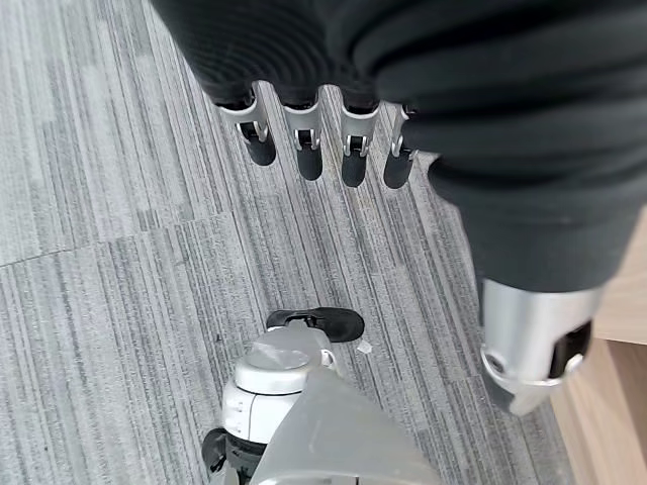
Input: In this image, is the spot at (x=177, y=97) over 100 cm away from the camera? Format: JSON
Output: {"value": false}
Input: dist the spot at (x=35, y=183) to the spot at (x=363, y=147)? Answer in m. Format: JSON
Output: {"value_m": 0.703}
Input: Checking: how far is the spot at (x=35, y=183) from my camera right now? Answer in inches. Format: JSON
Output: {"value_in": 23.0}
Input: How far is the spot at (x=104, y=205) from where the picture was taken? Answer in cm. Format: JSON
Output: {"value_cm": 59.4}
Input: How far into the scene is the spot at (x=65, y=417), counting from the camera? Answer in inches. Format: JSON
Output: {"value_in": 21.4}
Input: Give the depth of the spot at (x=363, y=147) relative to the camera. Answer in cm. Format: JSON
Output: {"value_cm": 17.3}
